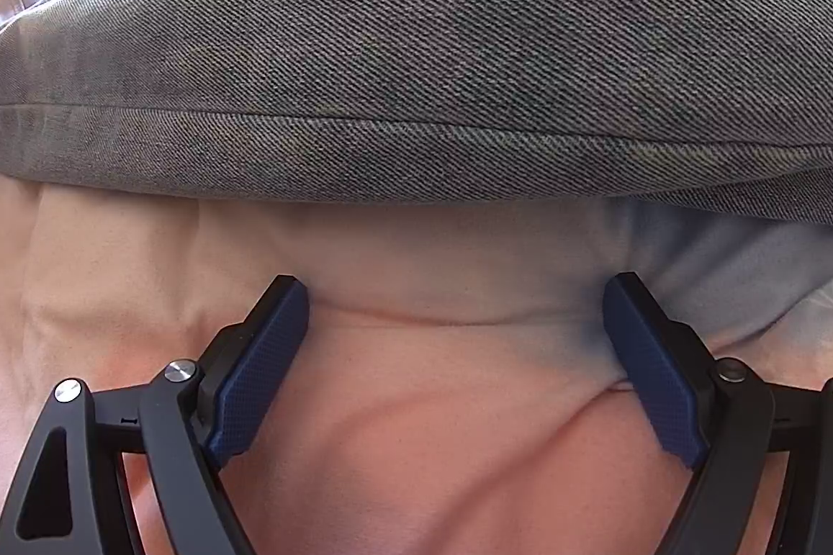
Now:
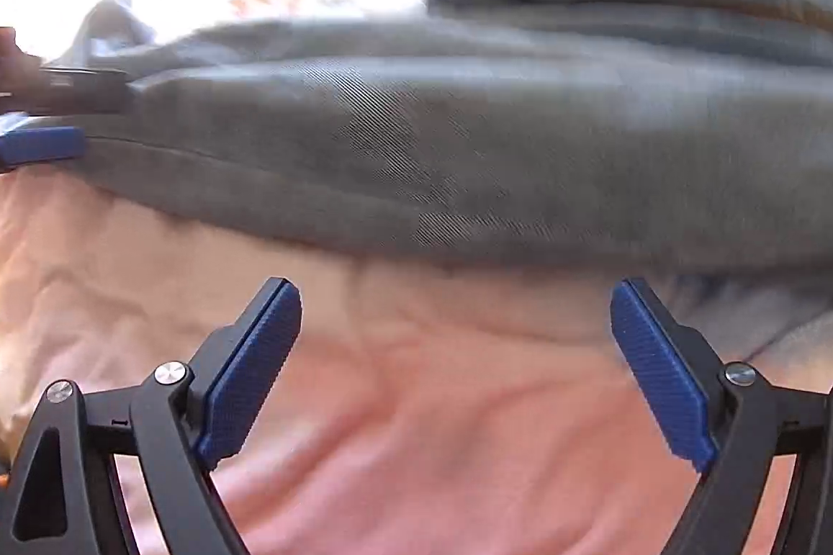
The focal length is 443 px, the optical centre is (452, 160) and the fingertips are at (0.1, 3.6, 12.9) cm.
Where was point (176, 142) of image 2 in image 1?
[21, 94]
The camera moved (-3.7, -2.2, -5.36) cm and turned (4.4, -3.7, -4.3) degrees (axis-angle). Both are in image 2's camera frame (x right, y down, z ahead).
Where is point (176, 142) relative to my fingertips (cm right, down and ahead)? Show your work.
In image 1: (21, 94)
Lens distortion: too large to triangulate
Depth by eye ≈ 18.6 cm
Right of the camera ≈ -13.4 cm
Down from the camera ≈ -0.9 cm
From the fingertips = (right, down, depth) - fingertips = (-13.4, -0.9, 18.6) - (0.1, 3.6, 12.9) = (-13.5, -4.5, 5.7) cm
Between the fingers? no
